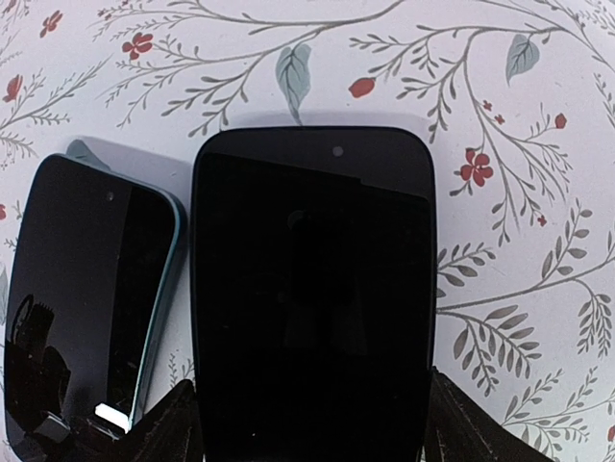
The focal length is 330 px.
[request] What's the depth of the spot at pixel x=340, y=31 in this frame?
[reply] About 10.5 cm
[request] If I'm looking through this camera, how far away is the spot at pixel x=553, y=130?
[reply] About 10.1 cm
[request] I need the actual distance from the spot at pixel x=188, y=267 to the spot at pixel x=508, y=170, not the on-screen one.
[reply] About 11.3 cm
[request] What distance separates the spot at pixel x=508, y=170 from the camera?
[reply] About 10.0 cm
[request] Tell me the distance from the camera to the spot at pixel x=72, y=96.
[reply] About 10.6 cm
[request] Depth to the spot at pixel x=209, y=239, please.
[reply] About 9.1 cm
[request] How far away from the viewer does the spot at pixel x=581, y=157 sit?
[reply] About 10.0 cm
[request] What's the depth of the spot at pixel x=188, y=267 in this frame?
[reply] About 9.8 cm
